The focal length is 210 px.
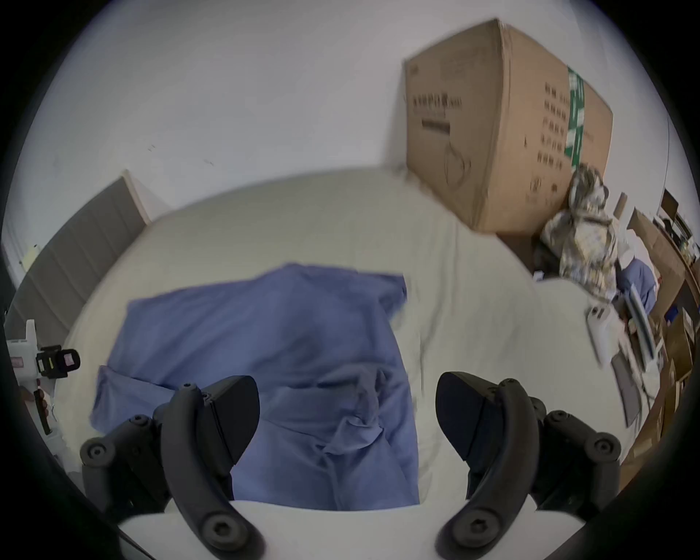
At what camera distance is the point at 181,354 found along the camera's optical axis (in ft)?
0.80

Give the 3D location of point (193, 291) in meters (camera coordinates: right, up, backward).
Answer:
(-0.314, -0.021, -0.338)

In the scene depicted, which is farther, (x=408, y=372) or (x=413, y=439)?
(x=408, y=372)

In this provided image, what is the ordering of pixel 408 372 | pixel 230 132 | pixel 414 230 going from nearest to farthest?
pixel 408 372 < pixel 414 230 < pixel 230 132

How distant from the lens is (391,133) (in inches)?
29.27

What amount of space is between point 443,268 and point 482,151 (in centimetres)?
27.7

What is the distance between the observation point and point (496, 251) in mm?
372

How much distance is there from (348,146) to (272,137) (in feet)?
1.10

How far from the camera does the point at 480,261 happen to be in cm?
35.0

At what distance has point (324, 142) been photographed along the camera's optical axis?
2.486 ft

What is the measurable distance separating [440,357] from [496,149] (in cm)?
39.4

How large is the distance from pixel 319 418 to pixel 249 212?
60.8 centimetres

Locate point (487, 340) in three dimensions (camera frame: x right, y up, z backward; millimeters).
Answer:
(191, -83, -239)

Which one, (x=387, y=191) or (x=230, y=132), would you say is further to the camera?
(x=230, y=132)

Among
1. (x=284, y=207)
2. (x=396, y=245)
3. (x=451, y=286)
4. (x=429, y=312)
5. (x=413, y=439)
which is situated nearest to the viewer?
(x=413, y=439)

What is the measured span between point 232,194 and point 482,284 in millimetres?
970

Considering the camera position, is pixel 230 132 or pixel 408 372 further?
pixel 230 132

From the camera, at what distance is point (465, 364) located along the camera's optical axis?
0.22 metres

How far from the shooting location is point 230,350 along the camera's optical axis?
0.817ft

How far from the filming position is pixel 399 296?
0.29 meters

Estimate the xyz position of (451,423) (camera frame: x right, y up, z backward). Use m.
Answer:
(0.048, -0.067, -0.075)

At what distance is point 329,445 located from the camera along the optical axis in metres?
0.16

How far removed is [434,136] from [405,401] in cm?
69.2
